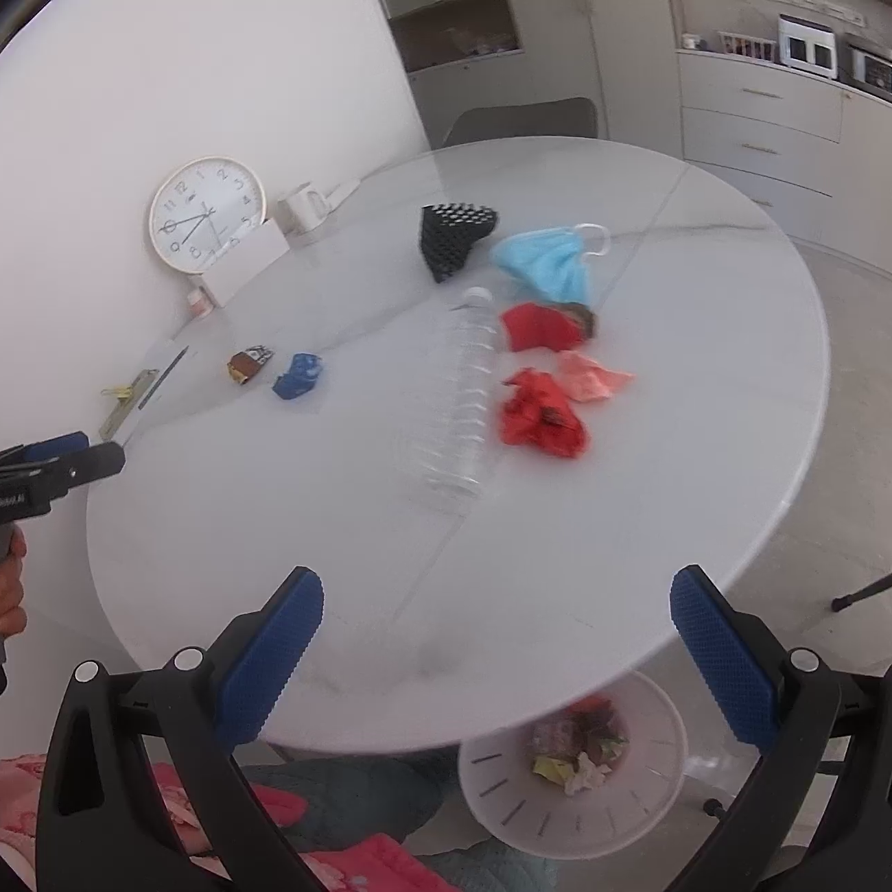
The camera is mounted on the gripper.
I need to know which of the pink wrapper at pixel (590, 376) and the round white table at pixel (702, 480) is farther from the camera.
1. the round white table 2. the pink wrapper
2
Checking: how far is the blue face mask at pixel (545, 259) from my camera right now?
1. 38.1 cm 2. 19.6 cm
1
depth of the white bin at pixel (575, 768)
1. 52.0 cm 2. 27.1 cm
1
